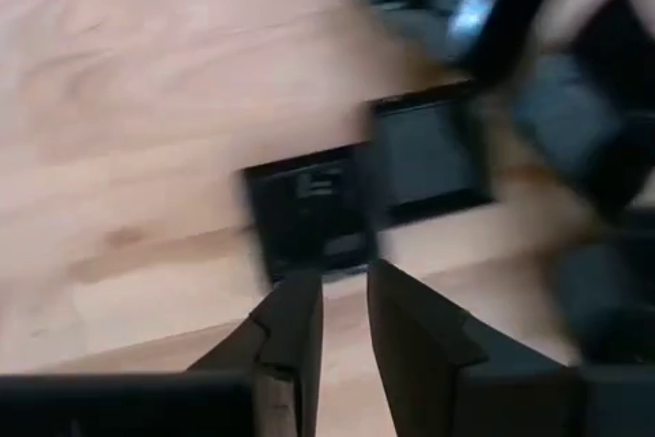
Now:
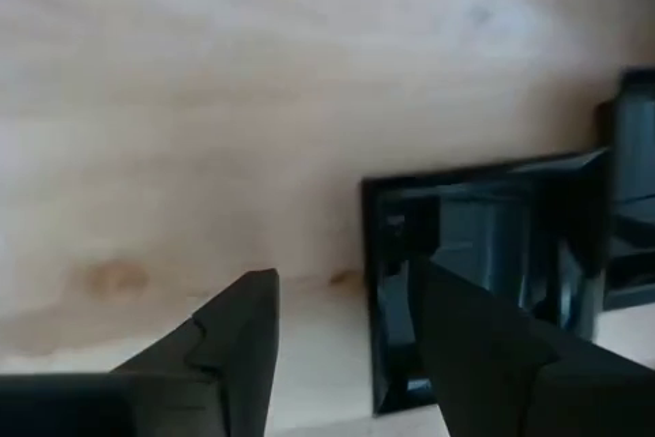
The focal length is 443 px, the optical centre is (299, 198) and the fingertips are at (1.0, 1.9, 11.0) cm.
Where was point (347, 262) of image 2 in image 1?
[243, 218]
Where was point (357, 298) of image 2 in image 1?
[252, 241]
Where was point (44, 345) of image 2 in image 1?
[93, 278]
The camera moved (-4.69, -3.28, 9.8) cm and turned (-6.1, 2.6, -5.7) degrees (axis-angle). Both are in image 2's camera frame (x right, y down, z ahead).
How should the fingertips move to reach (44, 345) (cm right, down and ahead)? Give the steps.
Same point in image 1: (93, 278)
Lens distortion: small
With the camera's turn undone = (93, 278) rotated by (6.1, -2.6, 5.7) degrees = (66, 209)
Shift in y = 209 - 345 = -136 px
Pixels from centre = 209 - 198 = 11 px
Depth = (focal length * move down - pixels from centre * move ahead) / shift = (443 * (-3.28) - 11 * 9.8) / (-136) = (-1453.04 - 107.8) / (-136) = -1560.84 / (-136) = 11.5 cm
Right of the camera = (x - centre x) * depth / focal length = (44 - 299) * 11.5 / 443 = -6.6 cm
Down from the camera = (y - centre y) * depth / focal length = (345 - 198) * 11.5 / 443 = 3.8 cm
Offset = (right, down, depth) - fingertips = (-6.6, 3.8, 11.5) - (1.0, 1.9, 11.0) = (-7.6, 1.9, 0.5) cm
Would closing now pinch that exact spot? no
